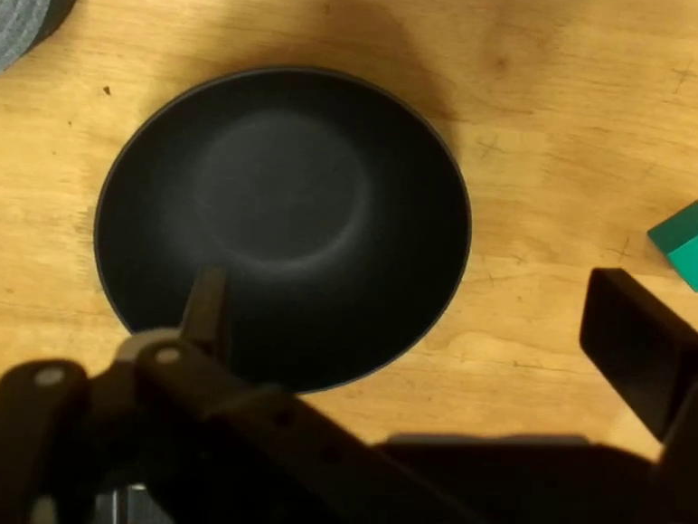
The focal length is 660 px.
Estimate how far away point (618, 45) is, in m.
0.328
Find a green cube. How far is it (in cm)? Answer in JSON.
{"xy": [695, 240], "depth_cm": 35.4}
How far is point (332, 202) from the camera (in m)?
0.362
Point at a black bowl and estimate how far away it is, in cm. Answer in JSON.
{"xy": [286, 181], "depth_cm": 35.7}
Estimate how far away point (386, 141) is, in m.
0.325
